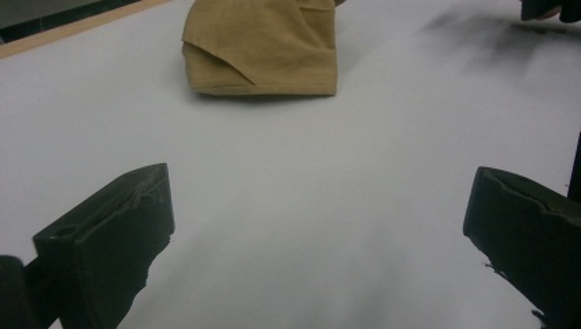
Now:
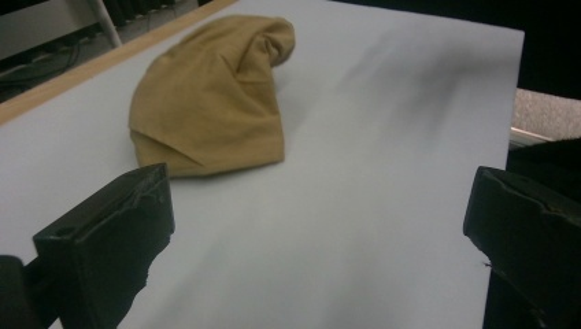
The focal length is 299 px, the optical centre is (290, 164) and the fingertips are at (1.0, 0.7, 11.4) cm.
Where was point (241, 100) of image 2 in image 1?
[300, 25]
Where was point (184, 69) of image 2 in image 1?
out of view
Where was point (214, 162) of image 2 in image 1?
[266, 83]
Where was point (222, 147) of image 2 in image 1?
[276, 69]
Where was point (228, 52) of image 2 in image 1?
out of view
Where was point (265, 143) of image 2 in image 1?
[318, 74]
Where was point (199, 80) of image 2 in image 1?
out of view
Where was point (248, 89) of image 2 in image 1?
[307, 16]
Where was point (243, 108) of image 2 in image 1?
[300, 34]
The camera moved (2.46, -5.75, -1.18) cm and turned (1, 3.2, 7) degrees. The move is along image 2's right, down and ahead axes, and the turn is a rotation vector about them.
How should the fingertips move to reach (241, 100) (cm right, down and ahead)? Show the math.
In image 1: (300, 25)
Lens distortion: small
Without the rotation = (300, 25) rotated by (-1, -3.2, -7) degrees = (267, 32)
Shift in y = 32 − 100 = -68 px
Pixels from centre = 32 − 164 = -132 px
Depth = (focal length × move down − pixels from centre × move ahead) ÷ shift = (299 × (-5.75) − (-132) × (-1.18)) ÷ (-68) = (-1719.25 − 155.76) ÷ (-68) = -1875.01 ÷ (-68) = 27.6 cm
Right of the camera = (x − centre x) × depth ÷ focal length = (241 − 290) × 27.6 ÷ 299 = -4.5 cm
Down from the camera = (y − centre y) × depth ÷ focal length = (100 − 164) × 27.6 ÷ 299 = -5.9 cm
From the fingertips = (right, down, depth) − fingertips = (-4.5, -5.9, 27.6) − (1.0, 0.7, 11.4) = (-5.5, -6.6, 16.2) cm
Between the fingers? no
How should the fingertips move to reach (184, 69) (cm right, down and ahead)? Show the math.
In image 1: out of view, so can't triangulate
Estimated depth ≈ 27.4 cm
Right of the camera = (x − centre x) × depth ÷ focal length = (184 − 290) × 27.4 ÷ 299 = -9.7 cm
Down from the camera = (y − centre y) × depth ÷ focal length = (69 − 164) × 27.4 ÷ 299 = -8.7 cm
From the fingertips = (right, down, depth) − fingertips = (-9.7, -8.7, 27.4) − (1.0, 0.7, 11.4) = (-10.7, -9.4, 16.0) cm
Between the fingers? no
